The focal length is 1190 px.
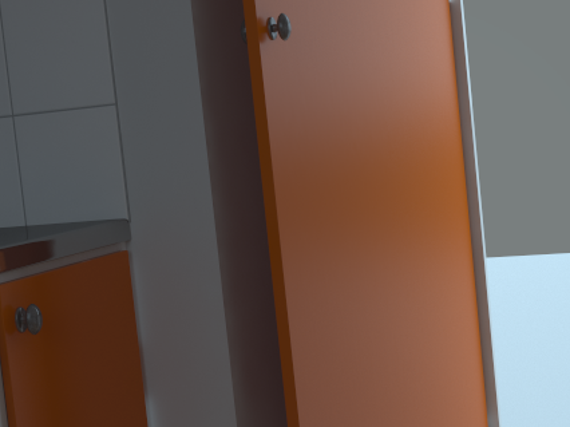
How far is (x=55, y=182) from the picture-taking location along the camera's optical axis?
1.89 metres

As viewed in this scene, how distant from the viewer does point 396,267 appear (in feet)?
7.03

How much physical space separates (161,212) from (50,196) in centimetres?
19

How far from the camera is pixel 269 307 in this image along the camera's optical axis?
1969 mm

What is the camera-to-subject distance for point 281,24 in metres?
1.74

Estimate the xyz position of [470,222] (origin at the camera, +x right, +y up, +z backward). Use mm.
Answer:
(402, -20, -2553)

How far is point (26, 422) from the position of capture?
5.14ft

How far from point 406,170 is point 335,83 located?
0.33 m

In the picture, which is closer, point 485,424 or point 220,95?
point 220,95

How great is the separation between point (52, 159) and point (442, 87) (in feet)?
2.92

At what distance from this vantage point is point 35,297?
1605mm

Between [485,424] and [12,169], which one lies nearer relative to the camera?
[12,169]

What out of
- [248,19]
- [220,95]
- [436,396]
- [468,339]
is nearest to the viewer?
[248,19]

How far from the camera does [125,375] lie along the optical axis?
1.81 meters

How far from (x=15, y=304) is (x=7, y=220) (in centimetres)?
39

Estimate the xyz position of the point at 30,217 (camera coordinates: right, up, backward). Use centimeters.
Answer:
(-41, -1, -191)

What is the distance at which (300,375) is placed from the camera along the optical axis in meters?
1.78

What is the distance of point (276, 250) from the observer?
1748mm

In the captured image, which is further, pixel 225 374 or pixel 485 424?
pixel 485 424

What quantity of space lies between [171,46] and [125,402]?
540 mm

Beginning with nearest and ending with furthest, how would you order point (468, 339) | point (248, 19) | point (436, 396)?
point (248, 19), point (436, 396), point (468, 339)

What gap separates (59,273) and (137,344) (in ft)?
0.77

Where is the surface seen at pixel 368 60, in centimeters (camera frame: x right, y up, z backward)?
(15, 27, -208)
